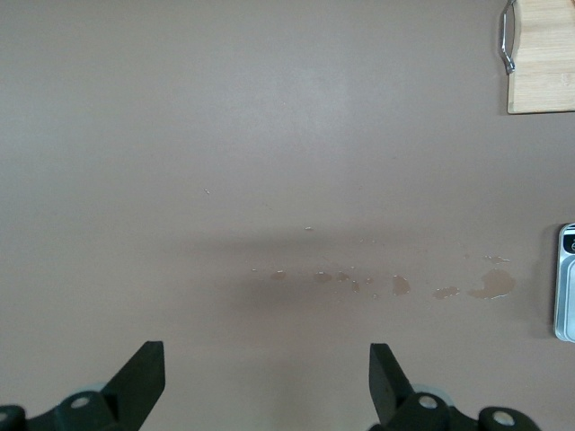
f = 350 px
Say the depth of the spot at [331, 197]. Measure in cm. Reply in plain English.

The estimated depth of the spot at [331, 197] from the camera is 57.2 cm.

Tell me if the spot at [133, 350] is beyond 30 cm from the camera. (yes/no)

Yes

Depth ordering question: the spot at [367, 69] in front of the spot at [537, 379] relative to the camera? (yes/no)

Yes

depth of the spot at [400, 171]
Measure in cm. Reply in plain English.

Relative to the camera, the spot at [400, 171] sits at a depth of 56.3 cm.

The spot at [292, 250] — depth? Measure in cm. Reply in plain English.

The depth at the spot at [292, 250] is 58.9 cm.

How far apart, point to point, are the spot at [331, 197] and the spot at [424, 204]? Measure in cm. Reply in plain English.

The spot at [424, 204] lies at a distance from the spot at [331, 197] of about 15.4 cm.

